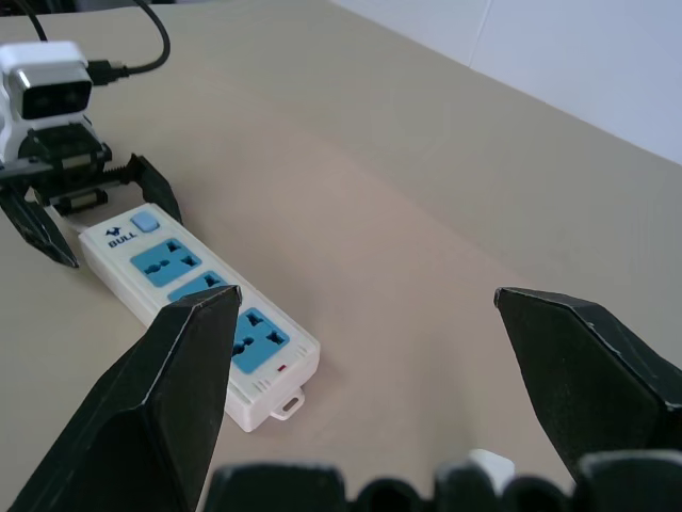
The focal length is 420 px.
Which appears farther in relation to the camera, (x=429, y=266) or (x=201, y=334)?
(x=429, y=266)

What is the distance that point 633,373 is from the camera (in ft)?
0.200

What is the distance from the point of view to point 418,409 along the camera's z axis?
0.257 m

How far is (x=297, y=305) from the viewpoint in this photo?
0.300 metres

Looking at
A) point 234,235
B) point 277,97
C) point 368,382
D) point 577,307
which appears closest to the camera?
point 577,307

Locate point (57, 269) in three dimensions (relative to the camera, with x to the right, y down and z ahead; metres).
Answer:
(-0.196, 0.010, 0.292)

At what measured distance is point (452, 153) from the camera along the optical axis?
494 millimetres

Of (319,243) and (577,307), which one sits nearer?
(577,307)

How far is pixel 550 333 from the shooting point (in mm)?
80

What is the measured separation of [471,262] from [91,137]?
306 mm

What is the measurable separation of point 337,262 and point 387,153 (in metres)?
0.187

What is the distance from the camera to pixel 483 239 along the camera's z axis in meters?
0.387

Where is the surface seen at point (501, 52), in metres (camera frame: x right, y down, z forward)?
(0.251, -0.308, 0.632)

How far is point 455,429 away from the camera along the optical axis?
250mm

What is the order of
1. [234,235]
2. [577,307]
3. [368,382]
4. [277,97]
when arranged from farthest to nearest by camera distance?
1. [277,97]
2. [234,235]
3. [368,382]
4. [577,307]

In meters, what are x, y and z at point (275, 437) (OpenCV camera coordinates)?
(-0.033, 0.100, 0.231)

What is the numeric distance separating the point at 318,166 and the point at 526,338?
361 millimetres

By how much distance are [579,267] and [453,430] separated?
0.717ft

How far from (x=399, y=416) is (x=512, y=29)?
1.968ft

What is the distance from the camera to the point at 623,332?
6.9 cm

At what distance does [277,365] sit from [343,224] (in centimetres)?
17.5

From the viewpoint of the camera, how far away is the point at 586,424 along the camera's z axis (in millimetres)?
70

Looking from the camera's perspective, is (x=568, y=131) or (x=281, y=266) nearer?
(x=281, y=266)
